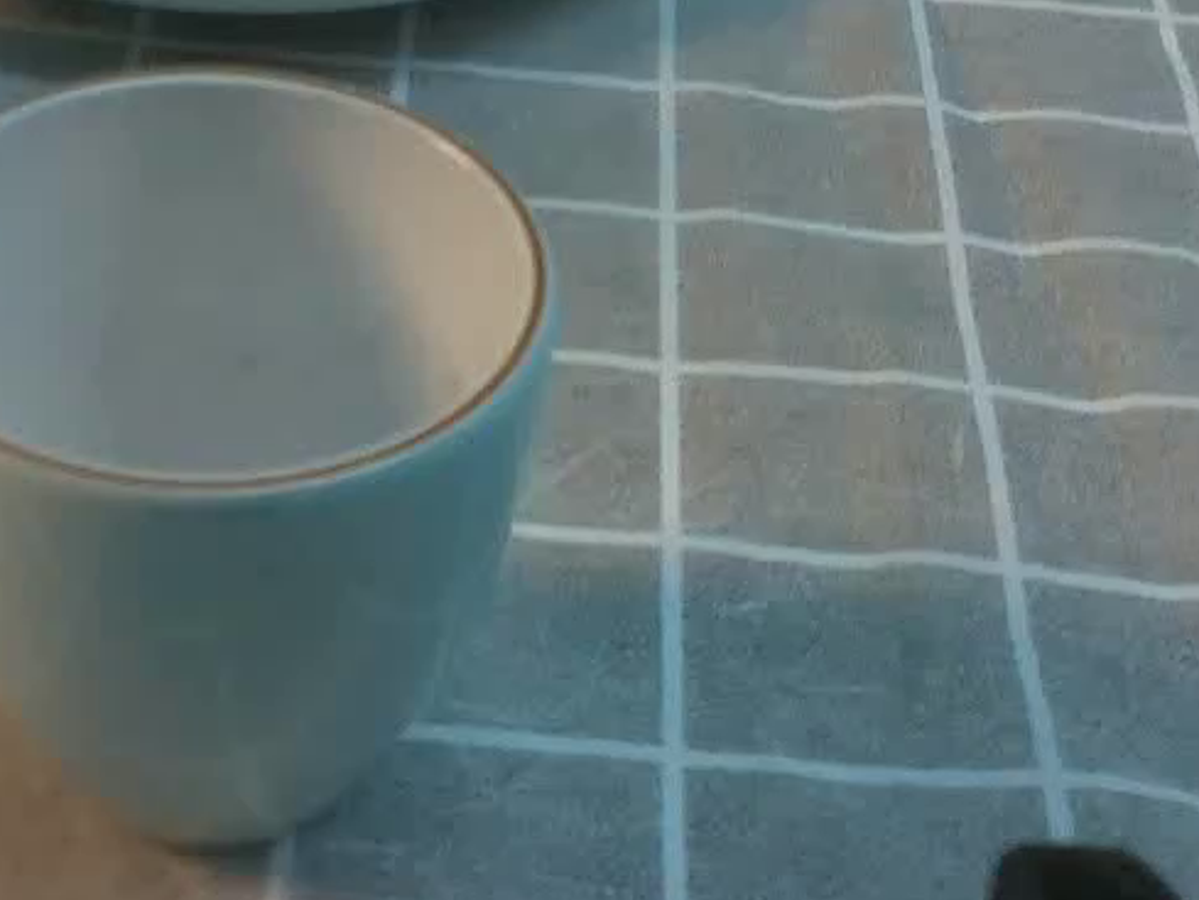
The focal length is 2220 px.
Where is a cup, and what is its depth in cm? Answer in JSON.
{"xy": [209, 410], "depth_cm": 29.3}
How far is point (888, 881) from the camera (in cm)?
27.8
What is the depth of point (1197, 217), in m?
0.39
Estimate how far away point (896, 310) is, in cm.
36.4
